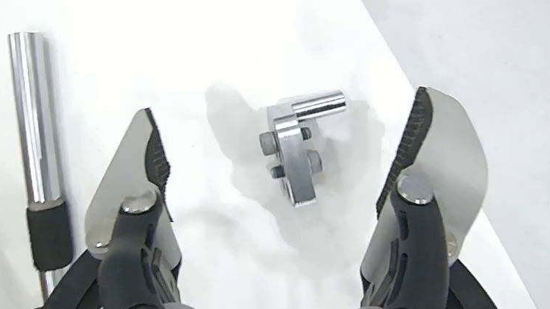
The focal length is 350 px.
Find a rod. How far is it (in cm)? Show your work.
Position in the image: (30, 121)
Endpoints: (26, 32), (55, 271)
Span in the image = sqrt((55 - 26)^2 + (271 - 32)^2) = 241 px
Actual span: about 12.1 cm
Depth = focal length * actual span / span in the image = 350 * 12.1 / 241 = 17.6 cm
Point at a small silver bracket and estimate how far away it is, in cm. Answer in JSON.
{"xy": [294, 152], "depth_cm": 14.1}
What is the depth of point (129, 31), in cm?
17.5
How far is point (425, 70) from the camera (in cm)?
77.7
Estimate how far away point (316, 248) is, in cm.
16.8
